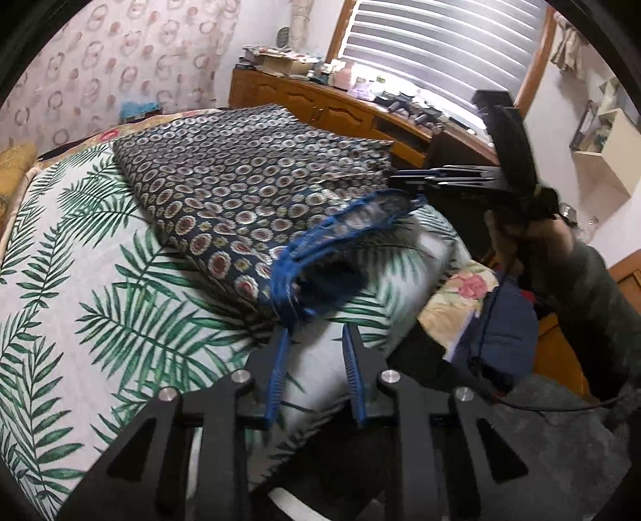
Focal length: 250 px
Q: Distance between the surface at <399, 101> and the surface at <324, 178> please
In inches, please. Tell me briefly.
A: Measured in 3D, the distance from the surface at <399, 101> to the surface at <324, 178> is 54 inches.
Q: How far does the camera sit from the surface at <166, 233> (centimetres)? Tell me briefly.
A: The distance between the lens and the surface at <166, 233> is 17 centimetres.
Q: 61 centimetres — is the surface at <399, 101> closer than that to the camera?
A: nope
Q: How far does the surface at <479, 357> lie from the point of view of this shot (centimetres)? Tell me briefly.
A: From the lens, the surface at <479, 357> is about 38 centimetres away.
